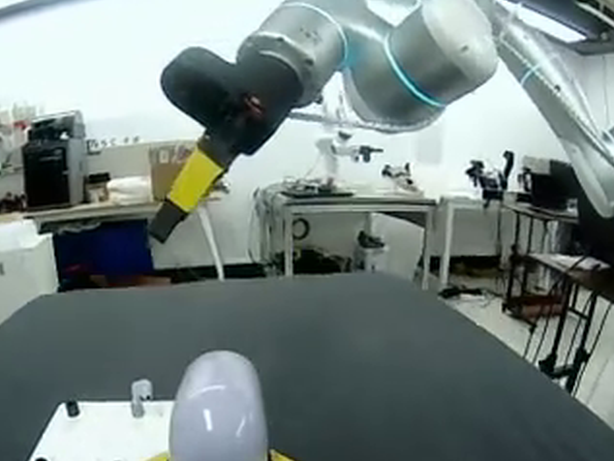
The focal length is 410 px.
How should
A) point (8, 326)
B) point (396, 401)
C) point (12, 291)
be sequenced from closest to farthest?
1. point (396, 401)
2. point (8, 326)
3. point (12, 291)

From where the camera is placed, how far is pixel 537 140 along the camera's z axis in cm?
342.6

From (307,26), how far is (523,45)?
0.422m

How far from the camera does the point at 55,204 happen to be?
91.76 inches

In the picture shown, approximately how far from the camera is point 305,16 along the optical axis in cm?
38.7

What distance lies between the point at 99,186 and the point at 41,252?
80.0 centimetres

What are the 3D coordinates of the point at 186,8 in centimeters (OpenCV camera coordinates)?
(-82.8, -178.1, 278.1)

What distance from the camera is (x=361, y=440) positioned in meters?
0.293

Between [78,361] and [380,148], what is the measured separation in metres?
2.741

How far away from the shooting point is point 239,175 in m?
2.992

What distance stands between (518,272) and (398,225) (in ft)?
3.862

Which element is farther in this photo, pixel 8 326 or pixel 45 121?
pixel 45 121

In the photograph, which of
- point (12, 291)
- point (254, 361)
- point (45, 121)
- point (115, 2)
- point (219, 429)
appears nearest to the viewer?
point (219, 429)

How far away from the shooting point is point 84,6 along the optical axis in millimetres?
2599

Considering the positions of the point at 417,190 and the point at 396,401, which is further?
the point at 417,190

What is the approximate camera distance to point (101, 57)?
2689mm

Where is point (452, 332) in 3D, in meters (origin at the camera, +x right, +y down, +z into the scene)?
(0.196, 0.125, 0.507)

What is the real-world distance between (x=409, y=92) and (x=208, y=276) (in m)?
2.863

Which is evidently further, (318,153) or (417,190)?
(318,153)

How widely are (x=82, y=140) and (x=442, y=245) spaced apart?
2771mm

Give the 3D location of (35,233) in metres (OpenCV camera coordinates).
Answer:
(-1.494, -0.036, 1.927)

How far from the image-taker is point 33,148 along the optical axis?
2.221m

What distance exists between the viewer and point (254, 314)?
54.9 cm
